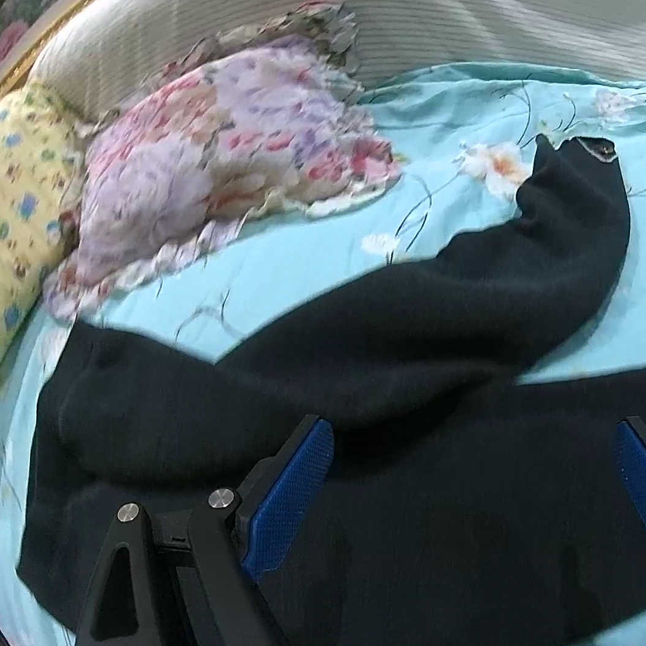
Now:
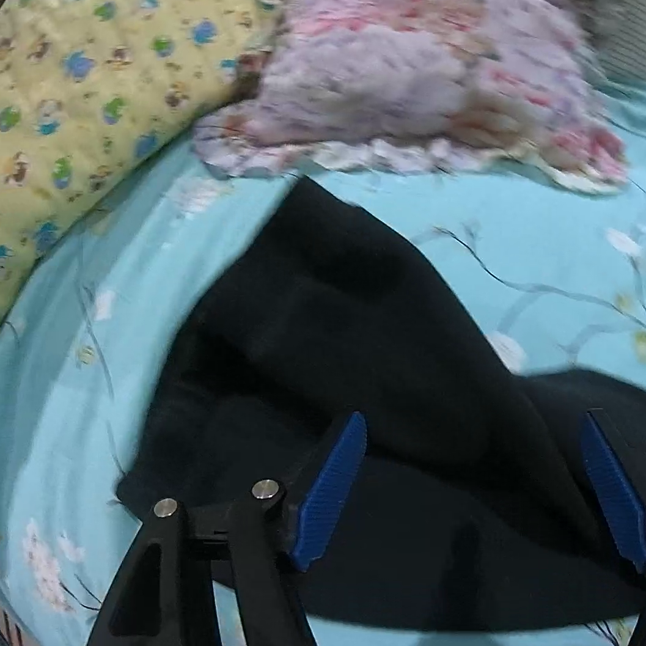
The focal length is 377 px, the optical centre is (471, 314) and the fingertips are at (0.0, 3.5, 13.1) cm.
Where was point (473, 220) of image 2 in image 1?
[227, 288]
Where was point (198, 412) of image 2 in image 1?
[52, 508]
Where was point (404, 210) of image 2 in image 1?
[176, 304]
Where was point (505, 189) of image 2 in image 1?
[259, 244]
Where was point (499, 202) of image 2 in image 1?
[252, 260]
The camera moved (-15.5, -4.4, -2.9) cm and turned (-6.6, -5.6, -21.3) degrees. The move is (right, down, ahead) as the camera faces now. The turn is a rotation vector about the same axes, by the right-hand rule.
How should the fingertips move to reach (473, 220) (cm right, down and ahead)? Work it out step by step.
Match in image 1: (227, 288)
Lens distortion: too large to triangulate
Estimated depth ≈ 30.9 cm
Right of the camera ≈ 0.2 cm
Down from the camera ≈ -7.9 cm
Offset = (right, down, depth) - fingertips = (0.2, -7.9, 30.9) - (0.0, 3.5, 13.1) = (0.2, -11.4, 17.8) cm
Between the fingers? no
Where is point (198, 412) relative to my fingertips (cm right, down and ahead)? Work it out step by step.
Match in image 1: (52, 508)
Lens distortion: significant, but it mostly cancels in the depth
With the camera's turn undone = (52, 508) rotated by (6.6, 5.6, 21.3) degrees = (107, 305)
Shift in y = 305 - 412 = -107 px
Pixels from centre = 305 - 314 = -9 px
Depth = (focal length × move down - pixels from centre × move ahead) / shift = (377 × (-4.4) - (-9) × (-2.9)) / (-107) = (-1658.8 - 26.1) / (-107) = -1684.9 / (-107) = 15.7 cm
Right of the camera ≈ -14.5 cm
Down from the camera ≈ 5.2 cm
Offset = (right, down, depth) - fingertips = (-14.5, 5.2, 15.7) - (0.0, 3.5, 13.1) = (-14.5, 1.7, 2.6) cm
Between the fingers? no
